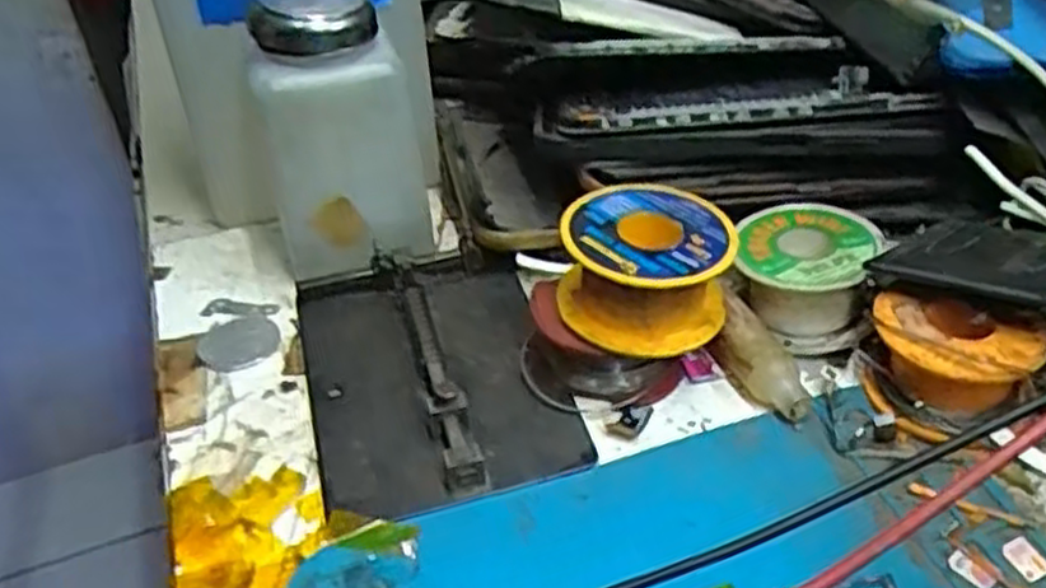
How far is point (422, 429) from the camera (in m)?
0.309
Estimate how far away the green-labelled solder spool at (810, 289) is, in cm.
33.8
